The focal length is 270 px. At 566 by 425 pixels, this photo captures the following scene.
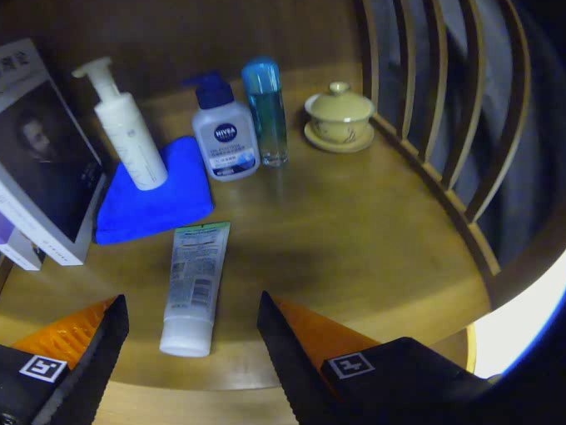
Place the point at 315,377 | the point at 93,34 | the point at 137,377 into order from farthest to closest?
the point at 93,34
the point at 137,377
the point at 315,377

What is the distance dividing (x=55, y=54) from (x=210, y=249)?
0.327 meters

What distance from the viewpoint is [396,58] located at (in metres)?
0.243

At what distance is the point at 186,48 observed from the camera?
24.6 cm

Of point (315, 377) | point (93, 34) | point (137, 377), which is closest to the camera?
point (315, 377)

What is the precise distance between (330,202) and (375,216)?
4.9 centimetres

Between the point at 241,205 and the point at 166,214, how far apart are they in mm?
78

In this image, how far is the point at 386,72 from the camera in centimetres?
27.5

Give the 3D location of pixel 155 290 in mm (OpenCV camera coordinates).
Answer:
(-108, 82, 213)

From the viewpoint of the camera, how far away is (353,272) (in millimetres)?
221

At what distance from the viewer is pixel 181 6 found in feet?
0.659

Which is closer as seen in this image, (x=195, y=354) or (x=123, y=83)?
(x=195, y=354)

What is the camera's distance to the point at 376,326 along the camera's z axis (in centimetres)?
18.7

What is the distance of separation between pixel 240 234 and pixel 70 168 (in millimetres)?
203

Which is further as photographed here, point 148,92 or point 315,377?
point 148,92

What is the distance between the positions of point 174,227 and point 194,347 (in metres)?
0.148

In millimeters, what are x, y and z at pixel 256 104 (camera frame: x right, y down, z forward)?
(-20, -116, 240)

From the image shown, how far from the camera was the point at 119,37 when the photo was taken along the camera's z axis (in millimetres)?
207

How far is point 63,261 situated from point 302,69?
1.260ft

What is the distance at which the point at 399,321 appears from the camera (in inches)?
7.39

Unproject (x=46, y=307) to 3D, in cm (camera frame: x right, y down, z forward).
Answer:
(-23.1, 12.4, 18.7)

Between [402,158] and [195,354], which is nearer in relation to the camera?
[195,354]

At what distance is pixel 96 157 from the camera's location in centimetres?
28.6
